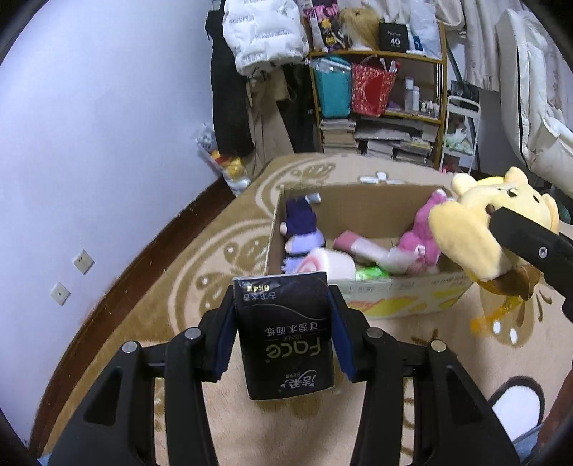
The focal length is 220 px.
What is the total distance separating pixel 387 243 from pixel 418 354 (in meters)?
0.299

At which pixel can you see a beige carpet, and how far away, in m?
(201,272), 0.375 m

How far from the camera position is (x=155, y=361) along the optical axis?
6.1 centimetres

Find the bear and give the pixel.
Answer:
[483,229]

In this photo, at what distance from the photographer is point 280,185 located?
21.40 inches

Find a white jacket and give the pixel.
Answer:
(261, 34)

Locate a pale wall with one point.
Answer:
[107, 125]

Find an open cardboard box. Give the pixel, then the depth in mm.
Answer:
[404, 299], 212 mm

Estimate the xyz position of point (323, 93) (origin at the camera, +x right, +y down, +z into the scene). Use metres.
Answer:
(0.195, -0.697, 0.920)

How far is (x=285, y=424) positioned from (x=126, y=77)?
1255 mm

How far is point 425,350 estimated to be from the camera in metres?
0.064

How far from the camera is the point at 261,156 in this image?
3.923ft

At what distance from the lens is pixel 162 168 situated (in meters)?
0.989

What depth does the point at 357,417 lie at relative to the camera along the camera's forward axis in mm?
175

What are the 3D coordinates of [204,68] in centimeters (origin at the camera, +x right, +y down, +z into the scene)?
(-45.4, -95.0, 94.5)

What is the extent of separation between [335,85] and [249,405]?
1164 mm

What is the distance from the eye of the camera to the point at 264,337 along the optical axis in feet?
0.302

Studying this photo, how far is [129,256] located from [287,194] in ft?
3.409

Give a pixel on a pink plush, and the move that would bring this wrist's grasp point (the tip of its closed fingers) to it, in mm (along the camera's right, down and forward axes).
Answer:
(421, 238), offset (186, -30, 127)

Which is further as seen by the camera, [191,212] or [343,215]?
[191,212]

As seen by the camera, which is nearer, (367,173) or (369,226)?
(369,226)

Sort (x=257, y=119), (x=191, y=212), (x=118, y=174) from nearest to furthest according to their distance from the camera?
(x=118, y=174) < (x=257, y=119) < (x=191, y=212)

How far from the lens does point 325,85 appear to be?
0.878 meters
